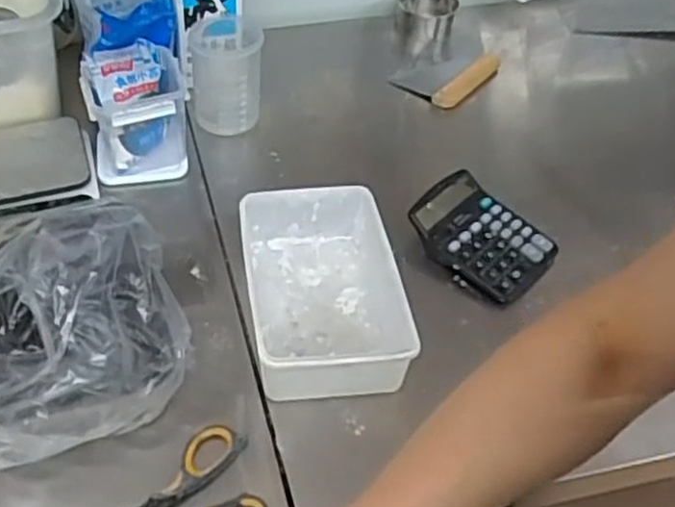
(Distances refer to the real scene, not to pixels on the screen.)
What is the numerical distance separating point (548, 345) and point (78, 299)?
1.330ft

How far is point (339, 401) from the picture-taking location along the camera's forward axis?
2.391 feet

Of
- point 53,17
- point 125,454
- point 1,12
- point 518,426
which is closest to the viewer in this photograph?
point 518,426

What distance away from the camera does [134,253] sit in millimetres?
712

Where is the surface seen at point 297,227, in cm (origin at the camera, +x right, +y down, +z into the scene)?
(-4.7, -3.0, 84.2)

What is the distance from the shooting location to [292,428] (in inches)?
27.95

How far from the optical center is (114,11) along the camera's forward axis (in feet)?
3.152

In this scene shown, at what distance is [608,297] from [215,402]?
0.398m

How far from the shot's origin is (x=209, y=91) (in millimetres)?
982

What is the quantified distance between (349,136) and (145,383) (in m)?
0.504

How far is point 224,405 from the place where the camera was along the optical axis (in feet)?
2.330

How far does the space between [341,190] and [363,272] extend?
9.2 centimetres

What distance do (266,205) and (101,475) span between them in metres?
0.315

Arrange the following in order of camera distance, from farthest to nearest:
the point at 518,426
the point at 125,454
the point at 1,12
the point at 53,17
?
the point at 1,12, the point at 53,17, the point at 125,454, the point at 518,426

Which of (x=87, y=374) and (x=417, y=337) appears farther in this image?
(x=417, y=337)

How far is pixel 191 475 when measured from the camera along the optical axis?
2.113ft

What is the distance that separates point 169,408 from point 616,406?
1.341 feet

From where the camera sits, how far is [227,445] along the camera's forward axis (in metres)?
0.670

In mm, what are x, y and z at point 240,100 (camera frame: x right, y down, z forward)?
(-132, -208, 980)

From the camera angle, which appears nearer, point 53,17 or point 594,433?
point 594,433

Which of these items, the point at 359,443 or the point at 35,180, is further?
the point at 35,180

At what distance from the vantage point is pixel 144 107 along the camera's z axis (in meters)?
0.817

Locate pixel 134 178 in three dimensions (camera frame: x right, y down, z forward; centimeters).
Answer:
(-25.4, -9.3, 89.1)
